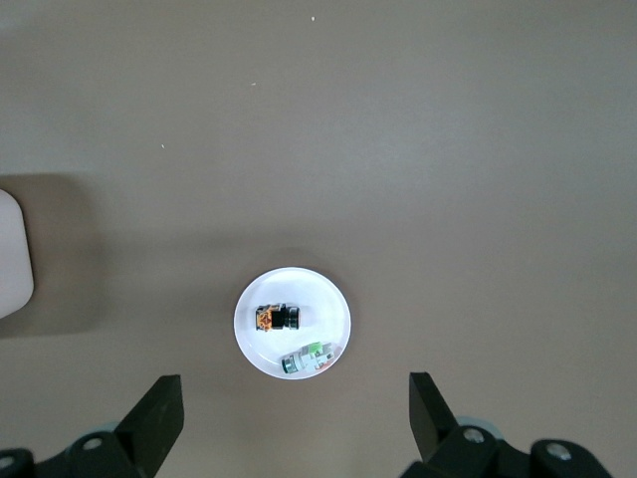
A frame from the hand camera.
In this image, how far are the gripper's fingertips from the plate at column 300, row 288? roughly 17.7 inches
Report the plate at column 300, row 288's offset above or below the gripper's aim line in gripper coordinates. down by 2.7 inches
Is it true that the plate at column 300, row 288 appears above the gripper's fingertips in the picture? yes
